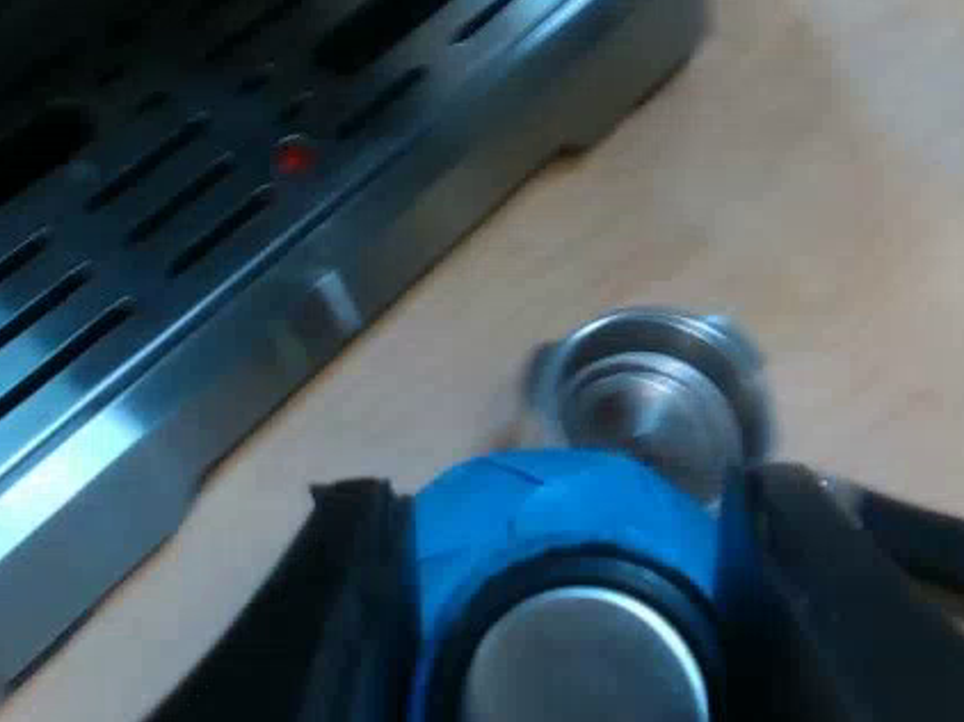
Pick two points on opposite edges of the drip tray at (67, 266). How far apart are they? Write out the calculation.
Physical span ~ 13.4 cm
Opposite edges: (4, 28), (318, 363)
Apparent span = sqrt((318 - 4)**2 + (363 - 28)**2) = 459 px
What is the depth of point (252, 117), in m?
0.39
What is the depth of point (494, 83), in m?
0.40
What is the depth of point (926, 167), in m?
0.47
